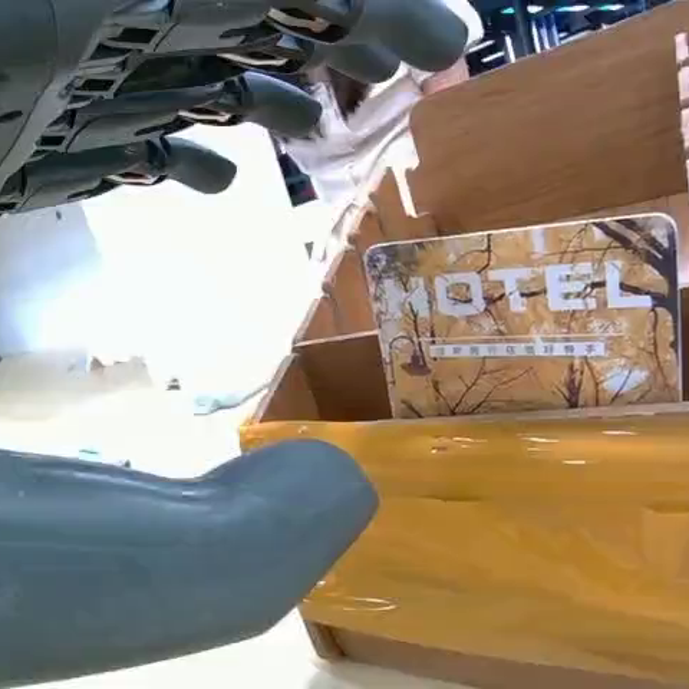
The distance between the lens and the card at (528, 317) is 0.110 m.
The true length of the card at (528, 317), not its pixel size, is 0.053 m.
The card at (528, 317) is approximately 0.034 m in width.
